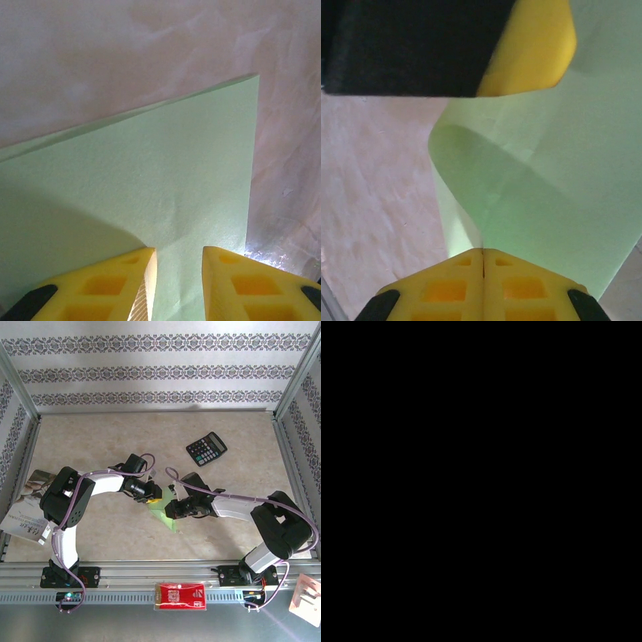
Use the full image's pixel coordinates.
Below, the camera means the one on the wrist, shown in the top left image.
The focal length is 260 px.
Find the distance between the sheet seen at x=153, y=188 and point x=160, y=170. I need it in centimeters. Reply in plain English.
About 0.6cm apart.
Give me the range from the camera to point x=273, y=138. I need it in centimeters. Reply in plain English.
Roughly 12.4cm from the viewpoint.
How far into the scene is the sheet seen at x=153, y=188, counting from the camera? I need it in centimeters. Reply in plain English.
I'd say 8.3cm.
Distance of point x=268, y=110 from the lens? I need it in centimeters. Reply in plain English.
Depth: 11.2cm.
